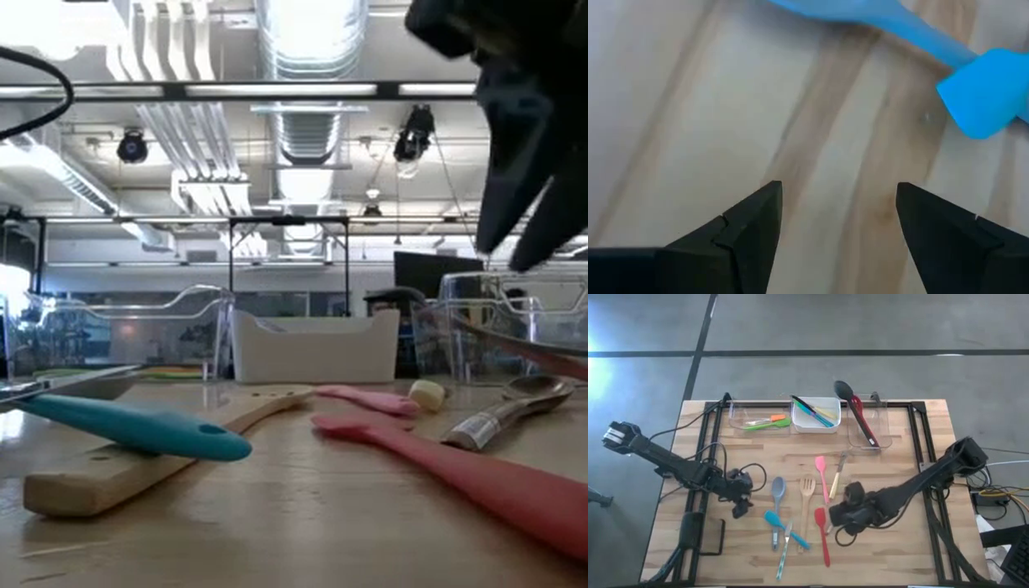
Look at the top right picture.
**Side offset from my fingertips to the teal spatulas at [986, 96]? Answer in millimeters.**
Right by 78 millimeters

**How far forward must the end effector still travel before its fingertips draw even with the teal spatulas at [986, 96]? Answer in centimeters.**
Approx. 4.3 centimeters

